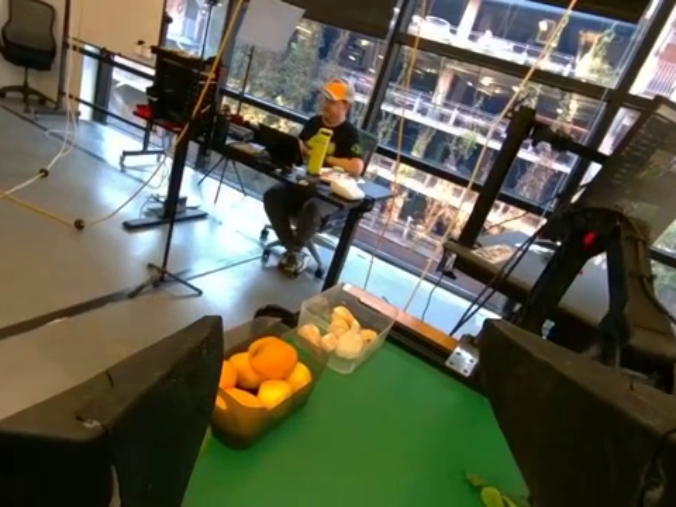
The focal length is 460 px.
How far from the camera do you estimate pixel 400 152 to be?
346.2 cm

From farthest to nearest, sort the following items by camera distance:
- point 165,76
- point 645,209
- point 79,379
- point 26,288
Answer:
point 165,76 → point 26,288 → point 79,379 → point 645,209

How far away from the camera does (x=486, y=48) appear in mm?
3115

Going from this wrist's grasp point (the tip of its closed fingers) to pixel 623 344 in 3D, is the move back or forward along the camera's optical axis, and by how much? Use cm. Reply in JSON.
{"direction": "forward", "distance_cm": 43.4}

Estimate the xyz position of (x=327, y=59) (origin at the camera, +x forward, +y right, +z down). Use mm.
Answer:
(3487, -84, -1478)

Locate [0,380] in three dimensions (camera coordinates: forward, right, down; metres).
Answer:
(1.549, -1.208, 0.456)

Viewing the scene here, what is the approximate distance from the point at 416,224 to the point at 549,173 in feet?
3.206

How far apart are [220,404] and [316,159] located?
204.3 centimetres

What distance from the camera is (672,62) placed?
277.1 cm

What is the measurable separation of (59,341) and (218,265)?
1.129m

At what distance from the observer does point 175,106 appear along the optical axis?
8.118 ft

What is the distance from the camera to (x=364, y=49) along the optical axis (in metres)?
3.372

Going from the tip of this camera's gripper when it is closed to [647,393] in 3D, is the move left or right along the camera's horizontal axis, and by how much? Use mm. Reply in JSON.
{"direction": "right", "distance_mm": 44}

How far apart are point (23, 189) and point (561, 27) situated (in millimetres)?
3596

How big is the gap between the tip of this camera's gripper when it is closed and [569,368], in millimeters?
46

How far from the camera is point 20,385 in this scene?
5.111 ft

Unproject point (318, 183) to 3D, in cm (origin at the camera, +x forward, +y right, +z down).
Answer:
(230.9, -9.9, -35.2)

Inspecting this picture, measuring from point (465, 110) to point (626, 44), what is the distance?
3.204 feet

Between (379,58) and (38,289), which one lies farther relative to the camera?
(379,58)

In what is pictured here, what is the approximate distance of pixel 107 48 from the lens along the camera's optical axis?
3.923 meters

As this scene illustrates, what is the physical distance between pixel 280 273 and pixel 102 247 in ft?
3.583

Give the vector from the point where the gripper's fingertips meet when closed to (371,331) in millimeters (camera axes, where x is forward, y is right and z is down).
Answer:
(772, 58, 130)

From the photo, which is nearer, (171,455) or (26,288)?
(171,455)

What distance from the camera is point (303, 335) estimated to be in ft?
2.372

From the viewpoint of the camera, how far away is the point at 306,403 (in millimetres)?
700

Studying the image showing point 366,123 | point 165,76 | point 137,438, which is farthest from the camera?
point 366,123
